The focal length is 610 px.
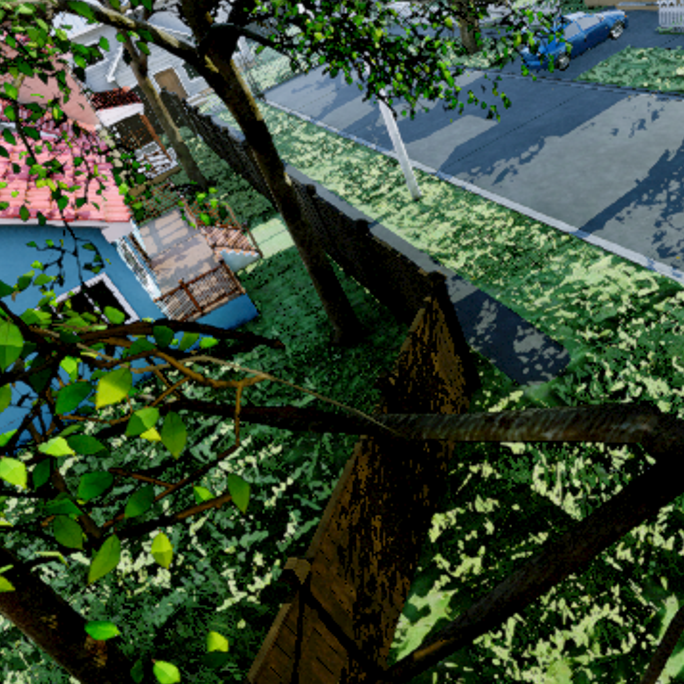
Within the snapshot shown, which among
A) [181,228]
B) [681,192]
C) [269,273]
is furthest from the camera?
[181,228]

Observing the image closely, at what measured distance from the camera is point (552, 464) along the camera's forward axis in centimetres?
901

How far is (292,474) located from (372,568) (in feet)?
12.3

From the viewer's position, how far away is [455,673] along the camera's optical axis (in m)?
7.43

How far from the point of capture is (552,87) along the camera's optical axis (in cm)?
2282

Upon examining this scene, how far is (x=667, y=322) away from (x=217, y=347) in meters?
10.8

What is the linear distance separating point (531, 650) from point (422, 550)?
2.39 m

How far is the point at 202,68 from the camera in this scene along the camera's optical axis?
10.6 m

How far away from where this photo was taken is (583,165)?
16918 millimetres

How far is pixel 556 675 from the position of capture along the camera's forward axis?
22.4 feet

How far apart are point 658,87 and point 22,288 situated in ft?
70.3

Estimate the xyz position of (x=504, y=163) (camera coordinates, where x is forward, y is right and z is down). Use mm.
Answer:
(19071, 5224, -5605)

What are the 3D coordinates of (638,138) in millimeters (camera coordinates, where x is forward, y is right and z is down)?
(16863, 8597, -5848)

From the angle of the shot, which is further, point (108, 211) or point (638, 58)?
point (638, 58)

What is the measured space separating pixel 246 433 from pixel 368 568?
6336 mm

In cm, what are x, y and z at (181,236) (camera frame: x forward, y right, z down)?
(2202, -526, -352)

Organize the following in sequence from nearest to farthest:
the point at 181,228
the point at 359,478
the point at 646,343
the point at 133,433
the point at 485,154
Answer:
the point at 133,433 < the point at 359,478 < the point at 646,343 < the point at 485,154 < the point at 181,228

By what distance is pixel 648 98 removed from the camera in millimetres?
18780

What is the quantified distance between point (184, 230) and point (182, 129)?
831 inches

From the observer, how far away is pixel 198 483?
12865 millimetres

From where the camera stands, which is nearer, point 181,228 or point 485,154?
point 485,154

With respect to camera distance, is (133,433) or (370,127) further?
(370,127)

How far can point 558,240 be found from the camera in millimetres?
14200
